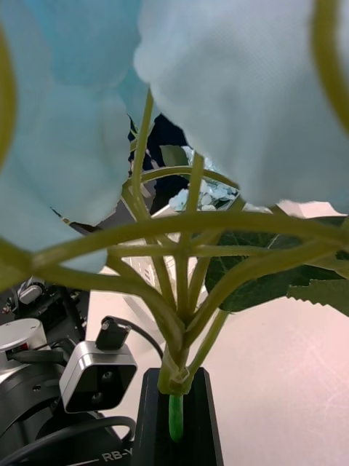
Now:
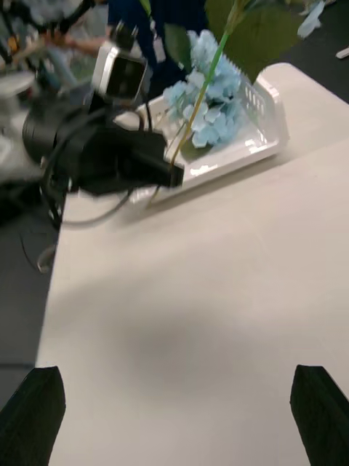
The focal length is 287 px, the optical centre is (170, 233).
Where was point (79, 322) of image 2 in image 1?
out of view
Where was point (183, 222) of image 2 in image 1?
[219, 342]
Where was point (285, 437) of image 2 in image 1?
out of view
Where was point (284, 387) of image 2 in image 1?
out of view
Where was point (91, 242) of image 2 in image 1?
hidden
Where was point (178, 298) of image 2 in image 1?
[237, 456]
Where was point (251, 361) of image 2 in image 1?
out of view
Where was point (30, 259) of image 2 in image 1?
hidden
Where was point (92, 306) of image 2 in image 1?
out of view
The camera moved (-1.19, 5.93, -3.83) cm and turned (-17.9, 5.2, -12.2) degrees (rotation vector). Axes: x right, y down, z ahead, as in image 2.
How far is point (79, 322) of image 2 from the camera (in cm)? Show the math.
Same point in image 1: out of view, so can't triangulate
Depth: about 50.3 cm
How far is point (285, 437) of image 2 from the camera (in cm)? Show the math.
Same point in image 1: out of view, so can't triangulate
Depth: about 30.9 cm
